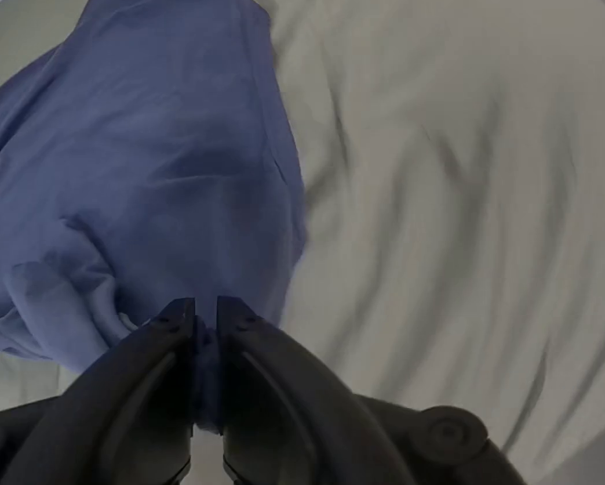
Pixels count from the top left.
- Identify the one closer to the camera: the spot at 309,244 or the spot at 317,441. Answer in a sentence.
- I'd say the spot at 317,441.
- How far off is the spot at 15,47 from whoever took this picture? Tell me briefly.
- Maybe 14.0 inches.
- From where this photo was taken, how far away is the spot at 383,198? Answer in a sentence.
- The spot at 383,198 sits about 8.4 inches away.
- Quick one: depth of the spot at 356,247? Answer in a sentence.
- It's about 8.2 inches away.
